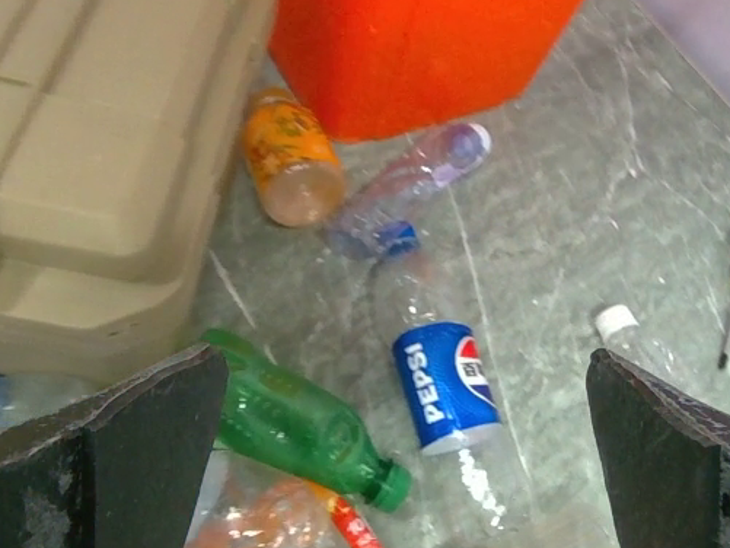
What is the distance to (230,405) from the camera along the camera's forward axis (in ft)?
1.199

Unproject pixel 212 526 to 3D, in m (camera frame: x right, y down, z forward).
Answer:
(-0.079, 0.132, 0.335)

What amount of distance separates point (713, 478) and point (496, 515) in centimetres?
37.5

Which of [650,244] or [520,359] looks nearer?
[520,359]

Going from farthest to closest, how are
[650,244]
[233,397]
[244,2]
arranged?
[650,244]
[233,397]
[244,2]

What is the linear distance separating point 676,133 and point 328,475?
0.527 metres

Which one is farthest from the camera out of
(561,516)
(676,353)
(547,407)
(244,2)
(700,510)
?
(676,353)

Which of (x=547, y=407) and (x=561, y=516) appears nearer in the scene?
(x=561, y=516)

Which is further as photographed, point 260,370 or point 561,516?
point 561,516

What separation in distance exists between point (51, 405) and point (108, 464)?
0.347m

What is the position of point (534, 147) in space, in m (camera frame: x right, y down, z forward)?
(0.164, -0.122, 0.598)

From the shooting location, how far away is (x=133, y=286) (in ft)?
0.839

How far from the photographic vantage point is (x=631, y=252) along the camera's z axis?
55.8 centimetres

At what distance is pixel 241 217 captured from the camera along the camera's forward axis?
50.1 cm

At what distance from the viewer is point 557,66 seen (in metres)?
0.663

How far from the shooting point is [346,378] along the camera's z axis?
0.453 m

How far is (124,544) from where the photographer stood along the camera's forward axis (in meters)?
0.105

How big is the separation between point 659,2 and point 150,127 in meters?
0.758

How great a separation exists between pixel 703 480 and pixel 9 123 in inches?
10.14

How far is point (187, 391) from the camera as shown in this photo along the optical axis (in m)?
0.130

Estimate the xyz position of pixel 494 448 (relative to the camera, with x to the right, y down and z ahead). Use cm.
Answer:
(9.5, 12.6, 44.7)

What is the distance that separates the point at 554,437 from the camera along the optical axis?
18.03 inches

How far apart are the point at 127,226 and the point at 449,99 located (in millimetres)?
384
